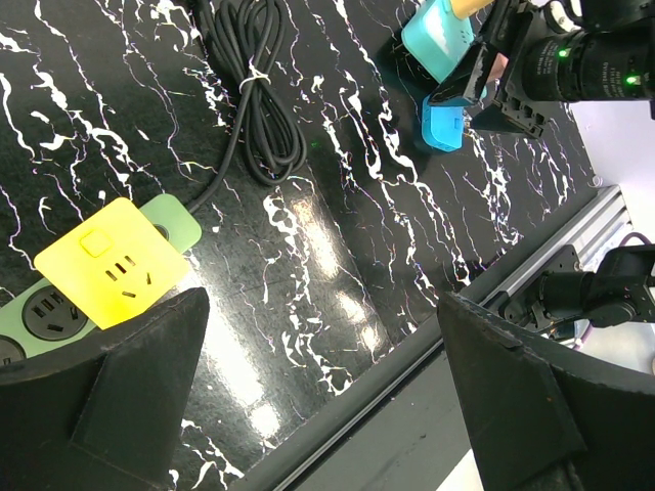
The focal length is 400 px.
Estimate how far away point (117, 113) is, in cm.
31.5
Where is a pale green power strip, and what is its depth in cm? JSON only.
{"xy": [167, 214], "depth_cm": 29.9}
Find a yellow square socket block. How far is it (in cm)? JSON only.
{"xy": [113, 265], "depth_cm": 22.3}
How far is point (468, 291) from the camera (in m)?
0.500
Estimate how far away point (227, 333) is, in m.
0.342
